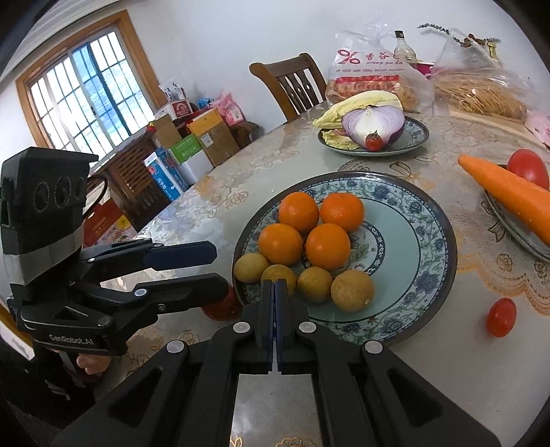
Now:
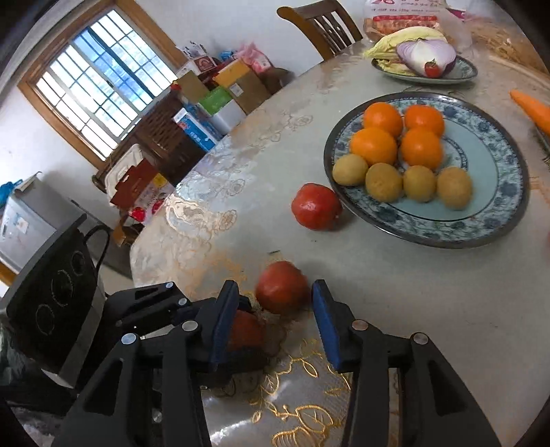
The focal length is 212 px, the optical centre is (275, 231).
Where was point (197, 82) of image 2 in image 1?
[171, 126]
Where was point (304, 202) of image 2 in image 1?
hidden
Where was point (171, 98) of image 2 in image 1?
[145, 139]
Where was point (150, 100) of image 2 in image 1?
[126, 136]
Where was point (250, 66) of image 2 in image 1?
[224, 117]
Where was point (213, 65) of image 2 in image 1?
[189, 112]
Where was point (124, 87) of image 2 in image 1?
[105, 117]
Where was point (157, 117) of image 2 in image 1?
[131, 155]
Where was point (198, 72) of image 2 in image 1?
[174, 117]
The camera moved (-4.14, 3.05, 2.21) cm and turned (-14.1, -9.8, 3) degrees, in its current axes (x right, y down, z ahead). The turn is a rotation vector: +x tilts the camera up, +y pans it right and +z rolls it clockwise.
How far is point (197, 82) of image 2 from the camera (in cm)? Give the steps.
Same point in image 1: (171, 126)
Lens distortion: too large to triangulate
Depth by eye ≈ 125.7 cm
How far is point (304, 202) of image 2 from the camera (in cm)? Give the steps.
Same point in image 1: hidden, so can't triangulate
Depth by eye ≈ 13.3 cm
